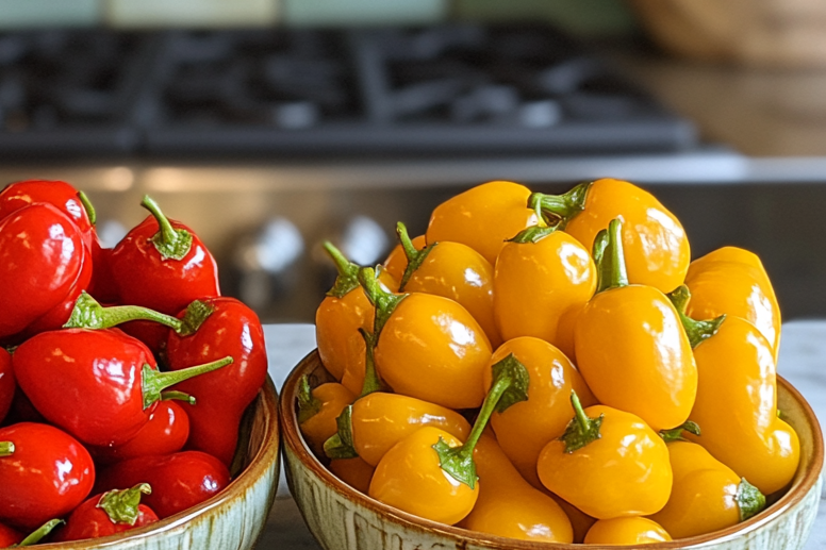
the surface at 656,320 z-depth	23.3in
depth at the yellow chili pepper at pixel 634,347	23.2in
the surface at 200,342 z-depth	25.2in
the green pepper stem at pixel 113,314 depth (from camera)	24.8in
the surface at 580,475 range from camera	23.0in
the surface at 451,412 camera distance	24.5in
